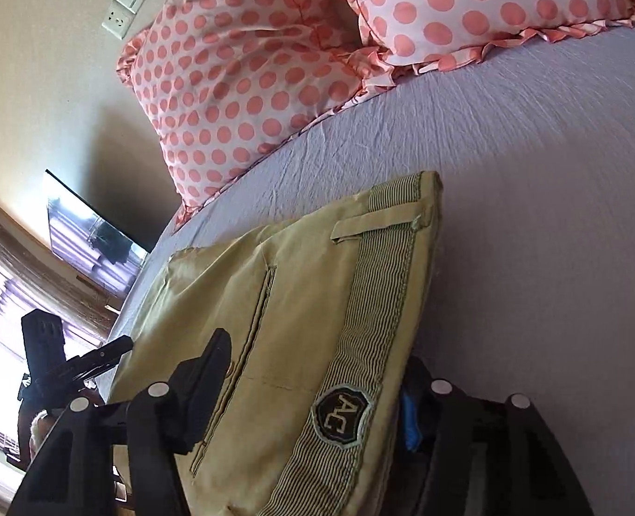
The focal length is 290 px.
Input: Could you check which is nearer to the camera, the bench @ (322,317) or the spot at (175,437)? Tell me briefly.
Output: I don't see any bench in this image.
Input: Can you see the pants?
Output: yes
Input: Which is nearer to us in this shot, the spot at (494,228) or the spot at (206,175)? Tell me briefly.
Output: Going with the spot at (494,228).
